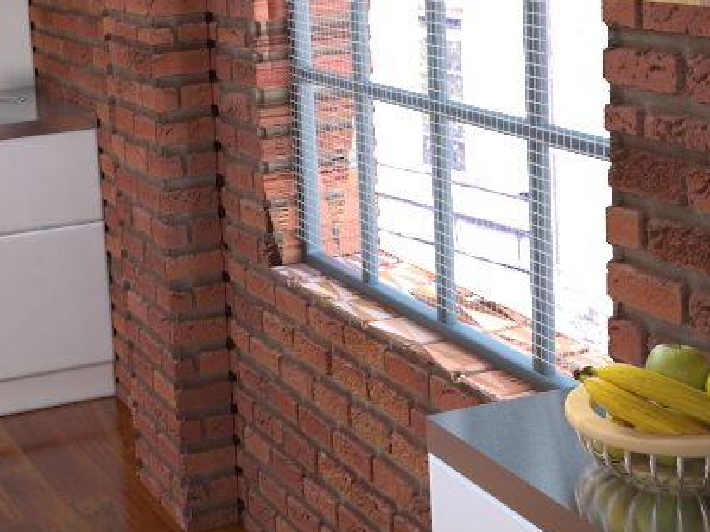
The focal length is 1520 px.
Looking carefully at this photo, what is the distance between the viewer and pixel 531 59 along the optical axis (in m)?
2.35

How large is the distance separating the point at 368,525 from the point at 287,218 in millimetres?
666

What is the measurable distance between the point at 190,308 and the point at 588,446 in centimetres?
191

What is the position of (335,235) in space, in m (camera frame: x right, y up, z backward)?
(-0.04, 0.06, -3.06)

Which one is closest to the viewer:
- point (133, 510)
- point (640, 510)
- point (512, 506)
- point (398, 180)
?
point (640, 510)

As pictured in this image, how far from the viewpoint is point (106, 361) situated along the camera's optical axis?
4.51 metres

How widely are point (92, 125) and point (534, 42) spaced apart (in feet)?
7.34

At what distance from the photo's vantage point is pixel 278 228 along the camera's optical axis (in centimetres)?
324

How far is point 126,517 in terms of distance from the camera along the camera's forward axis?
12.2 feet

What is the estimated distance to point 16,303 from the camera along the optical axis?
435cm

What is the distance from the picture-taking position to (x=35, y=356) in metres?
4.41

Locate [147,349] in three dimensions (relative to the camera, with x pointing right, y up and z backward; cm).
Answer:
(-51, -20, -371)

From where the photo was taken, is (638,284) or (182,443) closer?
(638,284)

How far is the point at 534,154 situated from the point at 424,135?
607cm

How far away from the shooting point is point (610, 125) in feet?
6.71

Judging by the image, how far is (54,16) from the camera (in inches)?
181

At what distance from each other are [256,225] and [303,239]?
0.11 metres

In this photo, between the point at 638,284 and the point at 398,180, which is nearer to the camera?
the point at 638,284

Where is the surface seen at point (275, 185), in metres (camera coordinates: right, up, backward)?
(-0.17, 0.17, -3.22)

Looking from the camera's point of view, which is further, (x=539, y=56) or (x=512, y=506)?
(x=539, y=56)

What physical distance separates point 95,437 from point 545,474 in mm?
2694

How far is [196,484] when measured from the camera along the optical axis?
3.62 m

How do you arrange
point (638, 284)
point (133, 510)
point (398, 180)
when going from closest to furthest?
point (638, 284), point (133, 510), point (398, 180)
